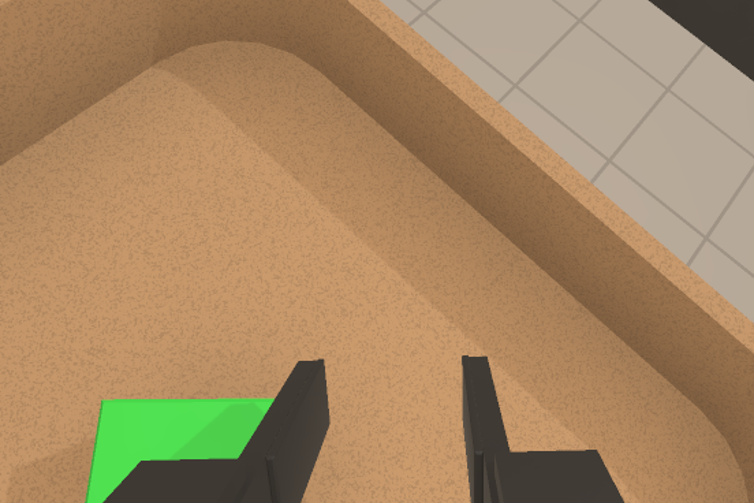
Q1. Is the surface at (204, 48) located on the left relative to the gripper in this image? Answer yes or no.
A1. yes

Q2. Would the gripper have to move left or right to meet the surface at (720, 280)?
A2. To grasp the surface at (720, 280), the jaws have to slide right.

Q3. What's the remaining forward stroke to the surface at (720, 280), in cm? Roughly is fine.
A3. The axial distance from the jaws to the surface at (720, 280) is 9 cm.

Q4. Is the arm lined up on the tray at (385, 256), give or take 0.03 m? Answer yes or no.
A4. yes

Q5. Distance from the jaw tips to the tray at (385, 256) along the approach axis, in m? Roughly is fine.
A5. Along where the gripper points, the separation between its tips and the tray at (385, 256) is 0.07 m.

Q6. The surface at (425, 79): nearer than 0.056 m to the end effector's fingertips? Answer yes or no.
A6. no

